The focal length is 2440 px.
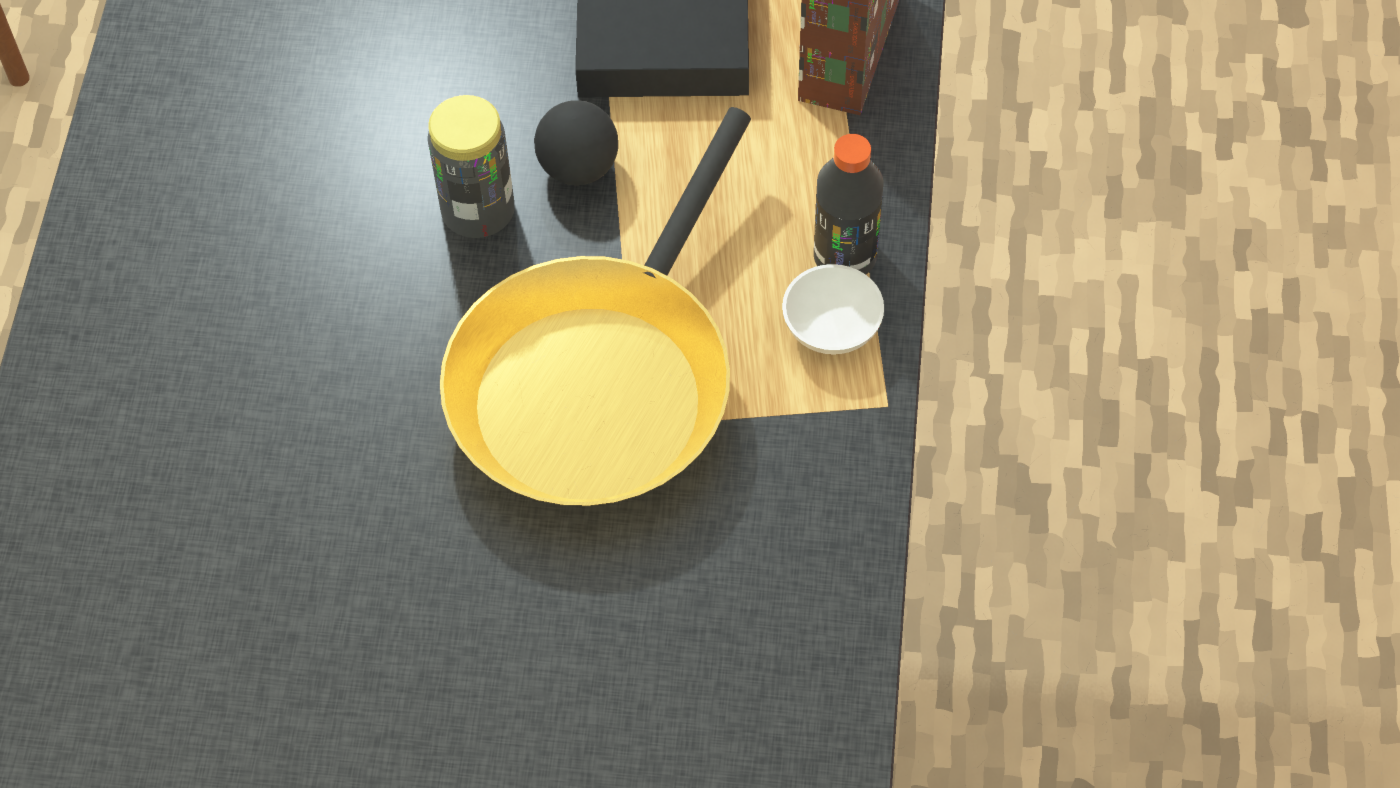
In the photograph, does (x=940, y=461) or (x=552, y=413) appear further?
(x=940, y=461)

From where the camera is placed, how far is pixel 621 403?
205.0 centimetres

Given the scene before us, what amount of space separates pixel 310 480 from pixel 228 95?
1.358 feet

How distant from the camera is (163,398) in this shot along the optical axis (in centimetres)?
206.4

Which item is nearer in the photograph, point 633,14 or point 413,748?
point 413,748

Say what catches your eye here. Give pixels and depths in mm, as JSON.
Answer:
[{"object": "bottle", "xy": [848, 207], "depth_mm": 2020}, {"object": "jar", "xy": [471, 166], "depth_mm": 2046}]

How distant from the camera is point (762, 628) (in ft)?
6.393

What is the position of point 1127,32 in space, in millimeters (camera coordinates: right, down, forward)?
(581, -491, 3315)

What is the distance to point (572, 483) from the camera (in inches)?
79.23

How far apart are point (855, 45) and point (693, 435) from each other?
377 millimetres

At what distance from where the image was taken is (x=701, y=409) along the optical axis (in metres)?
2.040

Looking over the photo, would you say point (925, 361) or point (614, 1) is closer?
point (614, 1)

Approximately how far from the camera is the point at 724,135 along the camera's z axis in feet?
6.916

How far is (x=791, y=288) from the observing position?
6.813 ft

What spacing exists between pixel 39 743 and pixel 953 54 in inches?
70.60

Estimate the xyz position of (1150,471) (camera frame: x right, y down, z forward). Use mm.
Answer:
(549, 94, 2972)

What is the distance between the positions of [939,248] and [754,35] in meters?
0.936

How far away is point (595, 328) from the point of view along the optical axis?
2.088 meters
